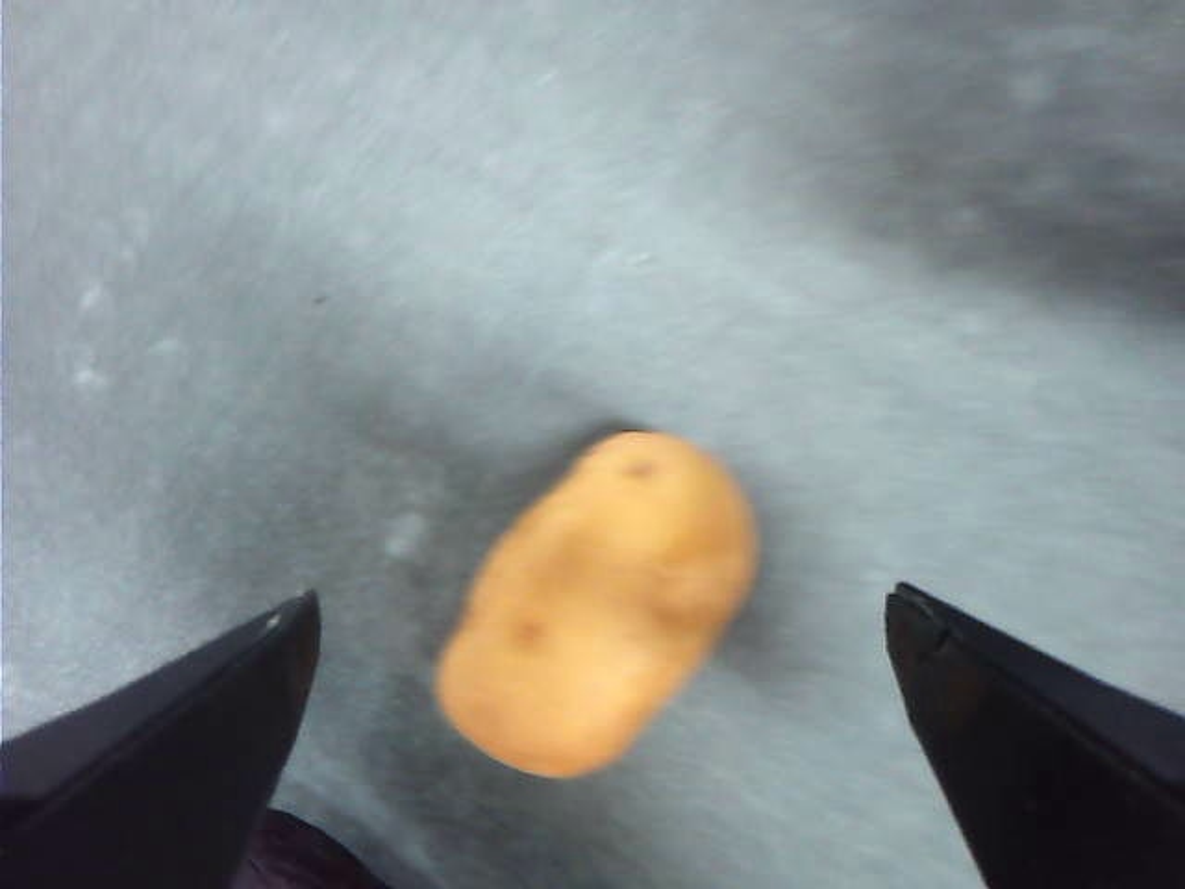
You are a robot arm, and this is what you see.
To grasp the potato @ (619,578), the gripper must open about 5.9 centimeters.
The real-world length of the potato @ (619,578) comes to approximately 9.8 centimeters.
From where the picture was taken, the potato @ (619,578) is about 20.5 centimeters away.
